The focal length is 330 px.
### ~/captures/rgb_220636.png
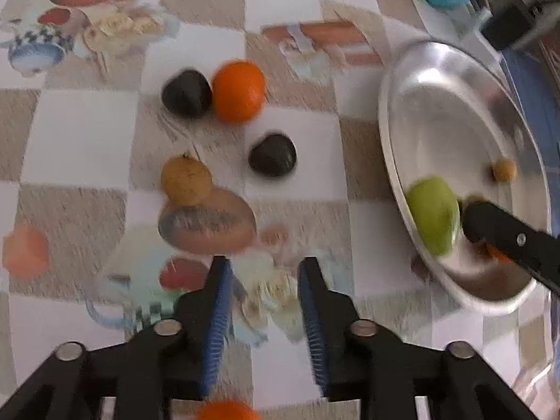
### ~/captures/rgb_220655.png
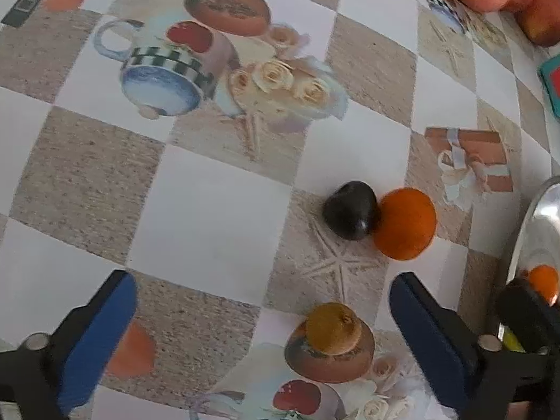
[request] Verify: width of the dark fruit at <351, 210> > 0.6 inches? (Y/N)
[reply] Y
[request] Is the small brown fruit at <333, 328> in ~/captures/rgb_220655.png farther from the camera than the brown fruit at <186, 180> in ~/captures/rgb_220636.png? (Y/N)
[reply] N
